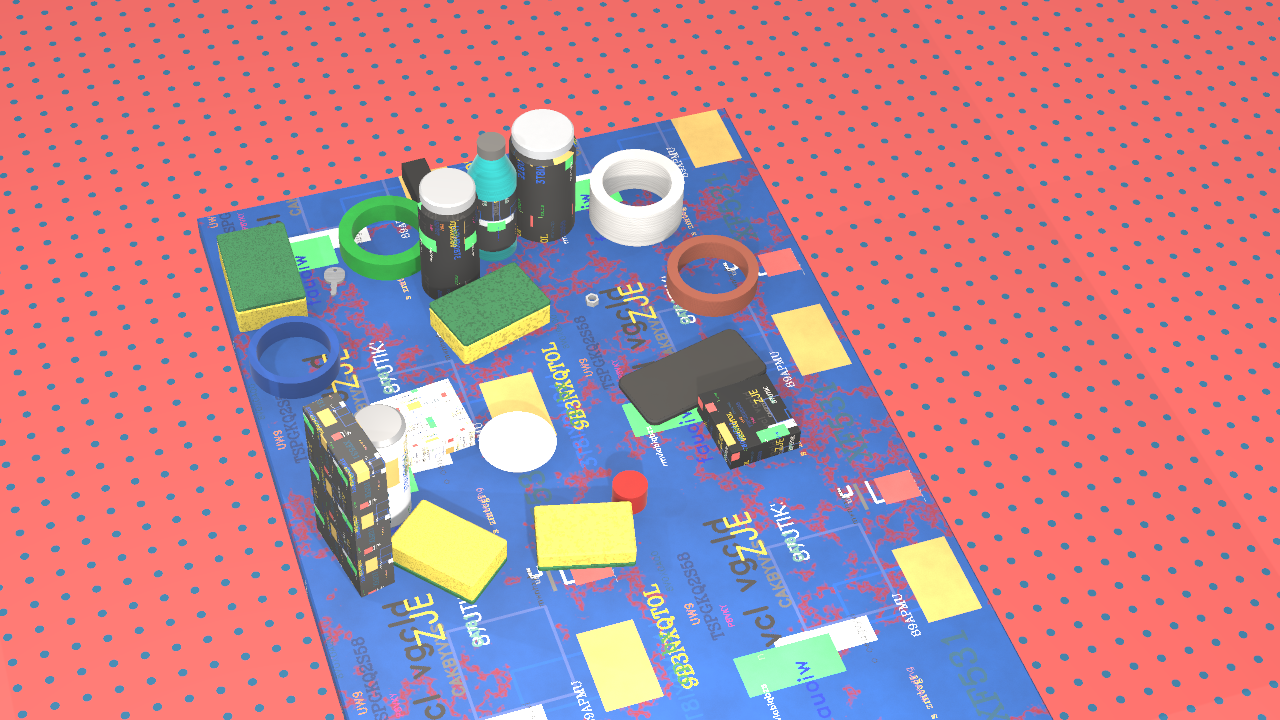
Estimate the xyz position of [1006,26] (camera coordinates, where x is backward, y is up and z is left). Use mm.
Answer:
(-3608, 544, -598)

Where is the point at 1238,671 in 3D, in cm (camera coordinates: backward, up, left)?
(-280.0, -39.4, -75.8)

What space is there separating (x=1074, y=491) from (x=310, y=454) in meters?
1.289

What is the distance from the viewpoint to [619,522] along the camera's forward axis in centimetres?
213.5

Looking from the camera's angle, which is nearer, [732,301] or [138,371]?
[732,301]

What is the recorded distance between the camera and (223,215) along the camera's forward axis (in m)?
2.422

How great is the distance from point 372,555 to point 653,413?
34.9 cm

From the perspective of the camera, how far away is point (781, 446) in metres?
2.221

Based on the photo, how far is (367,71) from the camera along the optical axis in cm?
347.9

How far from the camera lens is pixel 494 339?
2.292 m

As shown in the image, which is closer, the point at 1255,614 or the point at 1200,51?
the point at 1255,614

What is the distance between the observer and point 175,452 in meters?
2.967

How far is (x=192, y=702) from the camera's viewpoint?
8.901 ft

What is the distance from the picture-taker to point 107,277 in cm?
317.1

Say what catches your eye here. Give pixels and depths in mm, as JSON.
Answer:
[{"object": "sponge", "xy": [489, 312], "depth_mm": 2296}, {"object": "bottle", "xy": [495, 197], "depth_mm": 2319}]

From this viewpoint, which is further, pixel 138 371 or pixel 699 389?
pixel 138 371

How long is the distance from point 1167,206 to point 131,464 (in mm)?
1574

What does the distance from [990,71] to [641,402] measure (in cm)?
148.1
